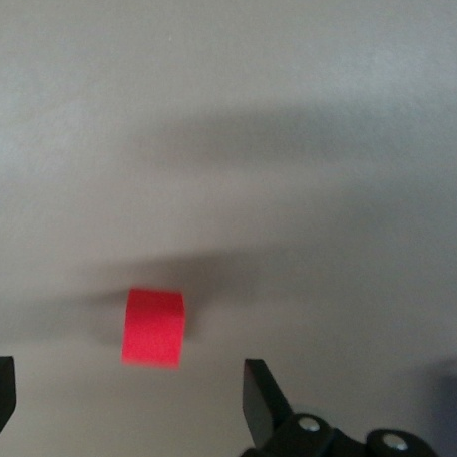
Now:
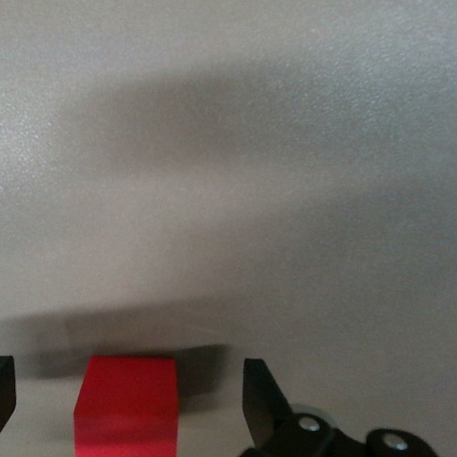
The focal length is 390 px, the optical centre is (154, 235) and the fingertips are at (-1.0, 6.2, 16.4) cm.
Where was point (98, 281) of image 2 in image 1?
[134, 243]
